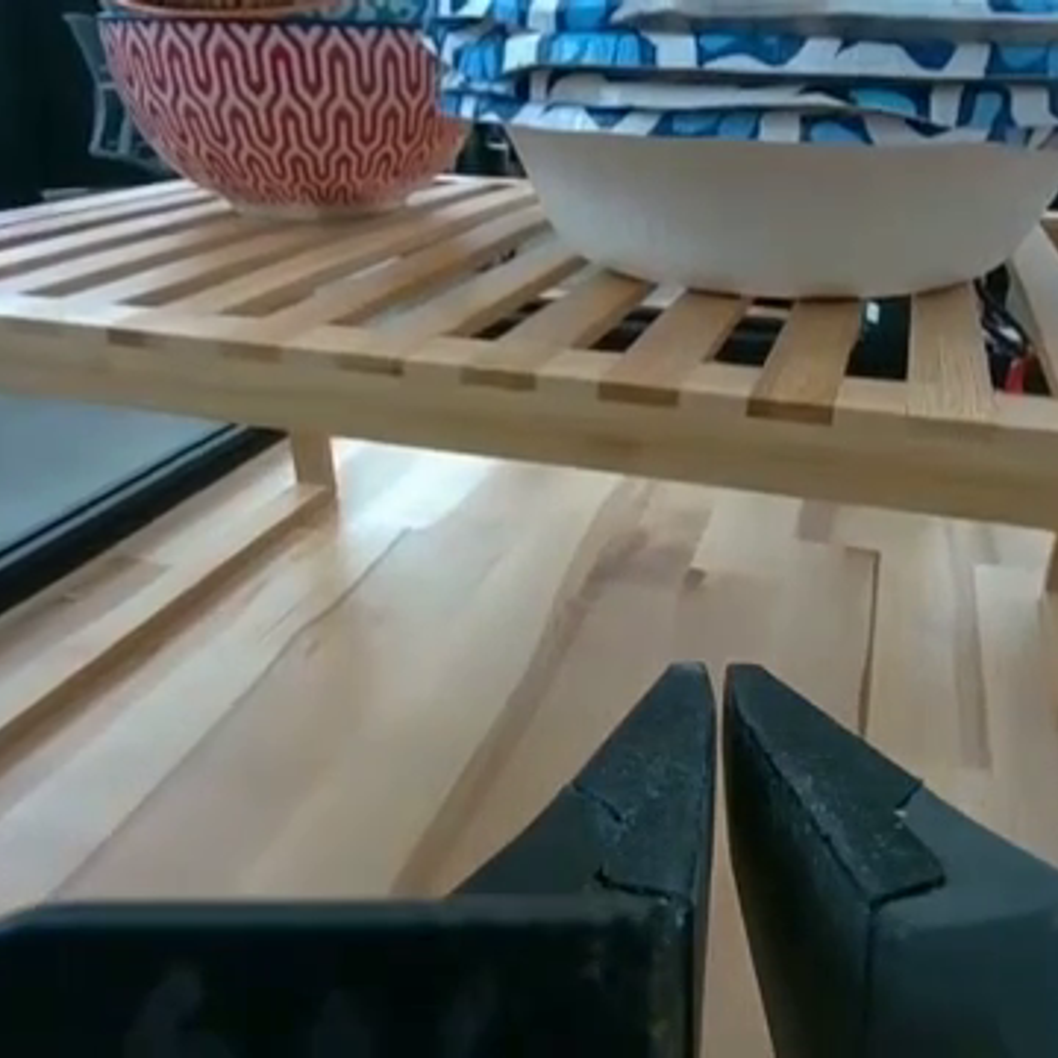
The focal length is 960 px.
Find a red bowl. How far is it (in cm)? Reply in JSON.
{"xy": [286, 113], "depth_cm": 27.3}
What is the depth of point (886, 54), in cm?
16.5
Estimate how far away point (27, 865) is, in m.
0.283
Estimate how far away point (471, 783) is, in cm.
31.7
